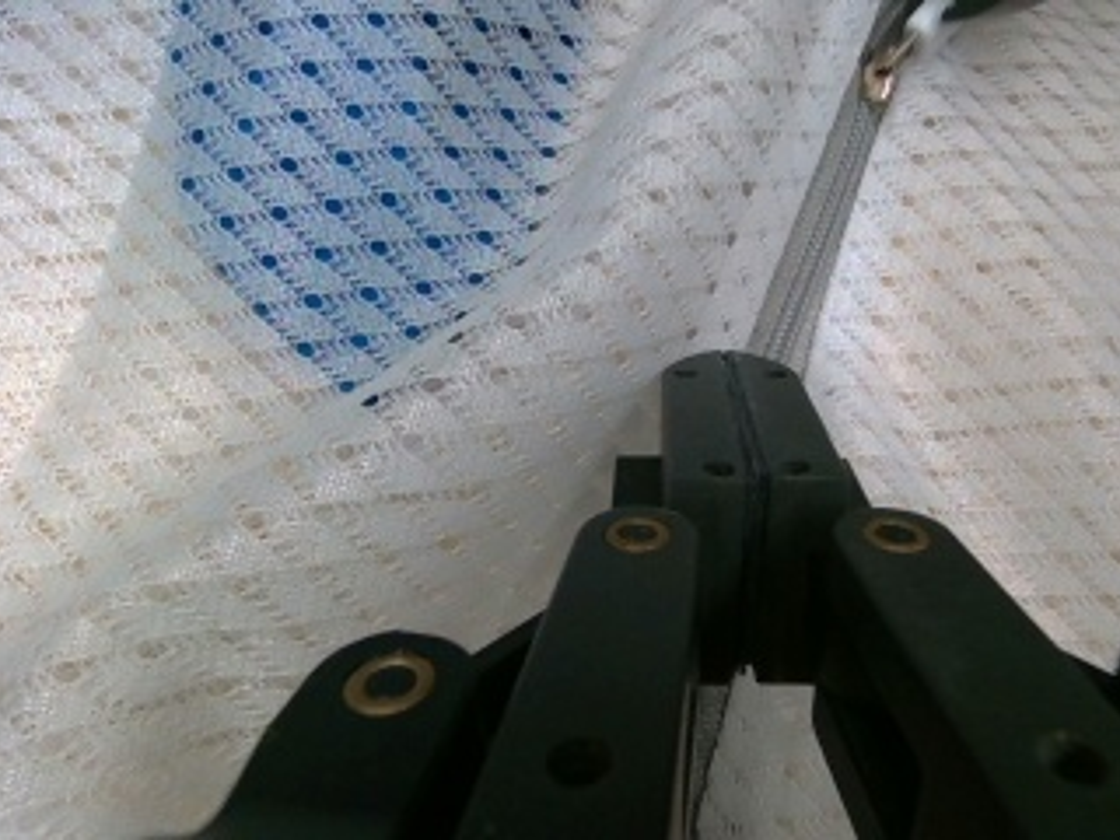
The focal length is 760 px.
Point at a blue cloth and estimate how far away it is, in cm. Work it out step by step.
Location: (365, 173)
Edges: (183, 197), (544, 197)
Size in the image = 544 − 183 = 361 px
True size ≈ 4.8 cm
Distance = focal length × true size / size in the image = 760 × 4.8 / 361 = 10.1 cm
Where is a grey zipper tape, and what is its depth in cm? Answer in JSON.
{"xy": [817, 246], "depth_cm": 11.1}
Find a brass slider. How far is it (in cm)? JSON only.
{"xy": [887, 68], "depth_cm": 12.1}
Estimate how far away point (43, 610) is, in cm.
9.4
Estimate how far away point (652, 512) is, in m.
0.072
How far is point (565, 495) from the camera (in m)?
0.096
